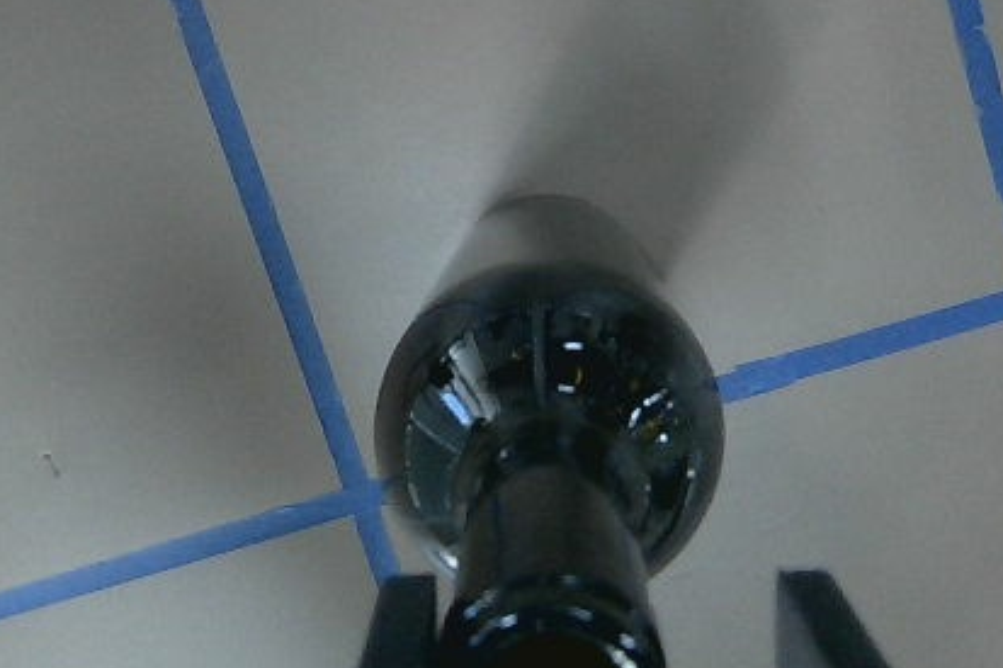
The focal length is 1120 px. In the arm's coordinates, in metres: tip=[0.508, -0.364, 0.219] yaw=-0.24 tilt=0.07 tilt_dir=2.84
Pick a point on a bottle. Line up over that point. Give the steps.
Bottle: pixel (547, 402)
Spot straight below the gripper: (607, 635)
Error right in the picture ≈ -0.011 m
Error up in the picture ≈ 0.021 m
Picture right, in the arm's axes = (cos(yaw), sin(yaw)) = (cos(-0.24), sin(-0.24)) = (0.971, -0.238)
Picture up, in the arm's axes = (-sin(yaw), cos(yaw)) = (0.238, 0.971)
Move = error right × picture right + error up × picture up = -0.011 × (0.971, -0.238) + 0.021 × (0.238, 0.971) = (-0.006, 0.023) m
Goal = tip + move = (0.508, -0.364) + (-0.006, 0.023) = (0.502, -0.341) m
Length of the move = √((-0.006)² + 0.023²) = 0.024 m
Lined up to begin with (within 0.02 m)? 0.024 ≥ 0.02, so no
